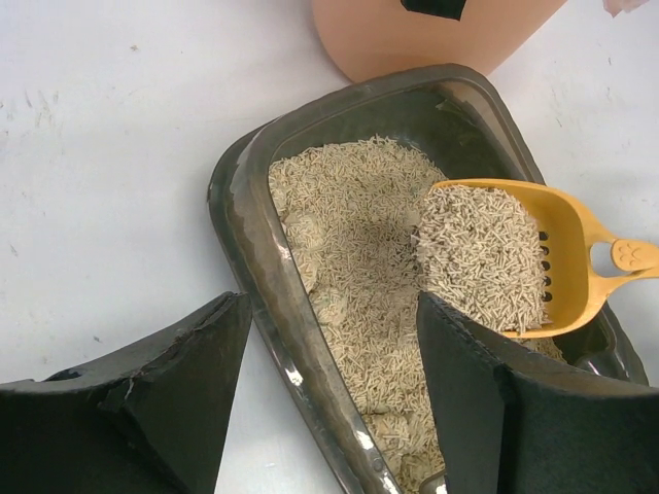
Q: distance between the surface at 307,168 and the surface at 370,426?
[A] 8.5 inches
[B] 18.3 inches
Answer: [A] 8.5 inches
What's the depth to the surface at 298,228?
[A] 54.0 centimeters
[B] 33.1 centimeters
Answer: [B] 33.1 centimeters
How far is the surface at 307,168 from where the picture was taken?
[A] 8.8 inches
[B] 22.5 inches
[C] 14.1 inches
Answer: [C] 14.1 inches
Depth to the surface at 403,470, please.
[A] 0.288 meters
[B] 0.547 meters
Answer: [A] 0.288 meters
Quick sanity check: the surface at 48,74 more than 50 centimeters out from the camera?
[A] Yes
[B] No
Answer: [B] No
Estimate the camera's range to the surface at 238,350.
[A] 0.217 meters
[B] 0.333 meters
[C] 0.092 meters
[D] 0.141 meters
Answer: [D] 0.141 meters
